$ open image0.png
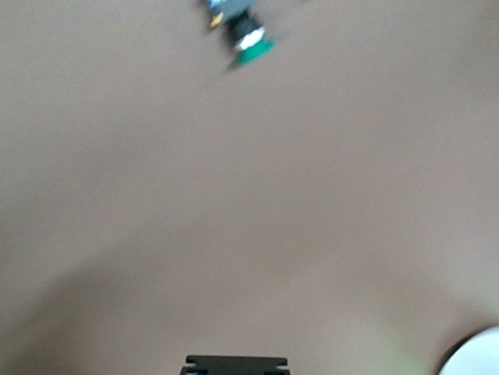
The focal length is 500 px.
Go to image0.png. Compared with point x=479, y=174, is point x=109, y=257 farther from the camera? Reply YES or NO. NO
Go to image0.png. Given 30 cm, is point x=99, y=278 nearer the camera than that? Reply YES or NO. NO
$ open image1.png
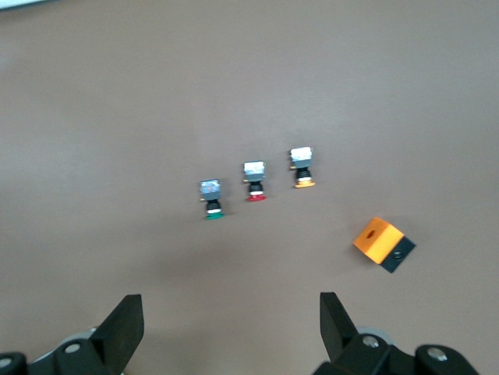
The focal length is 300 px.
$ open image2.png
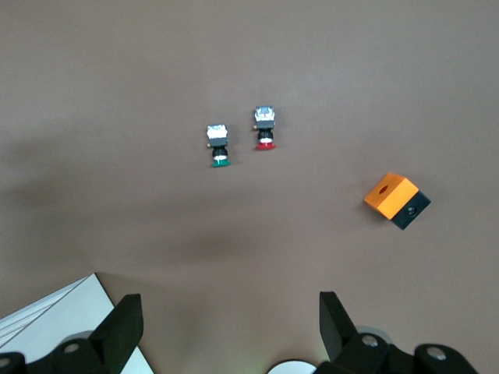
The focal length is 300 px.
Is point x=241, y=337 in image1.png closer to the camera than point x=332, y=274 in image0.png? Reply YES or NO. NO
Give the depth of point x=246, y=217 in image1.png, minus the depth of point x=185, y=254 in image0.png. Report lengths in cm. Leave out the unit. 12.7
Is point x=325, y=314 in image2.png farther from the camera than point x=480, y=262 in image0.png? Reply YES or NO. NO
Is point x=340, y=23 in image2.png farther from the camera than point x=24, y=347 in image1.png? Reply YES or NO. NO
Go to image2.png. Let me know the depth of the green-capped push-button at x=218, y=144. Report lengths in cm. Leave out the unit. 57.1
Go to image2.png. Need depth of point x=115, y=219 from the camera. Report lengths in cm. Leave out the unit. 63.3
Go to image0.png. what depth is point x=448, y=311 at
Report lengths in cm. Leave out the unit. 61.5
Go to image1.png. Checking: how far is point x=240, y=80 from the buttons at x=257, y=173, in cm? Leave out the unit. 18.6
